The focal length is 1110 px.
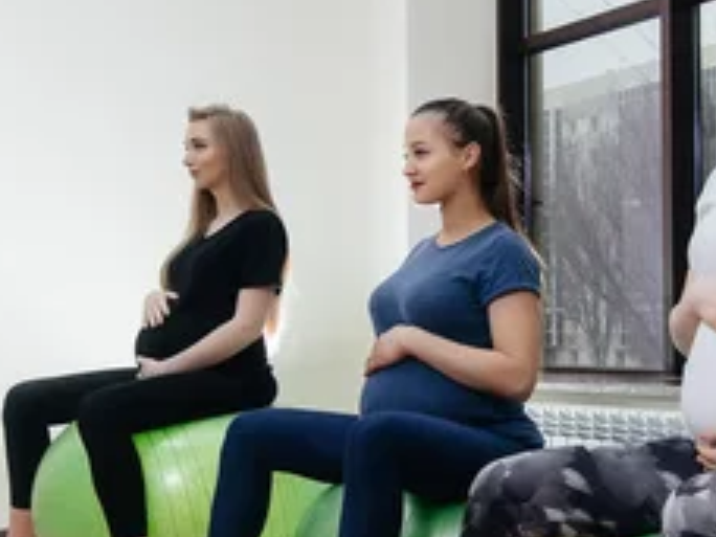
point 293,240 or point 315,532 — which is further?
point 293,240

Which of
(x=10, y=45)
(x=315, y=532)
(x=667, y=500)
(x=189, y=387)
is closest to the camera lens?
(x=667, y=500)

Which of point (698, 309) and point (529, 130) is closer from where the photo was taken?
point (698, 309)

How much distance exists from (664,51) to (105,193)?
197cm

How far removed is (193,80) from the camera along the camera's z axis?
422 cm

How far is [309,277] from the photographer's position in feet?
14.3

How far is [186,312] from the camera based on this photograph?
2.83 metres

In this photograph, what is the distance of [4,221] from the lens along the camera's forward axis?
12.7ft

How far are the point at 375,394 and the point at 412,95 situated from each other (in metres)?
2.35

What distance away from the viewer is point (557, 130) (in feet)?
14.1

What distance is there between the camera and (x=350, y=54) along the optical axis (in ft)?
14.8

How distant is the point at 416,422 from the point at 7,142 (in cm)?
250

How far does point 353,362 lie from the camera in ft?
14.5

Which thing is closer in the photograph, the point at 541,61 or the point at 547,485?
the point at 547,485

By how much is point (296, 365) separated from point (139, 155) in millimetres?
962

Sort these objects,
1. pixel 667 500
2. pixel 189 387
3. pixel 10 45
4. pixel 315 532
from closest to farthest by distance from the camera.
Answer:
pixel 667 500
pixel 315 532
pixel 189 387
pixel 10 45

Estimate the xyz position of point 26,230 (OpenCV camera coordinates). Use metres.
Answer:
(-1.09, -0.11, 3.90)

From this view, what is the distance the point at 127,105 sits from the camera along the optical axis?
409cm

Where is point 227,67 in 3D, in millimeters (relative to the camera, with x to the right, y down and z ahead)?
(-465, -733, 4276)

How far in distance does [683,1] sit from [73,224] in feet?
7.17

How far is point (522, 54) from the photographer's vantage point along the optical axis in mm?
4450

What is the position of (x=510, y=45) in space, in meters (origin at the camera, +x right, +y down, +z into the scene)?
(0.62, -0.88, 4.46)

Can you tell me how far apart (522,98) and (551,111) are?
6.3 inches
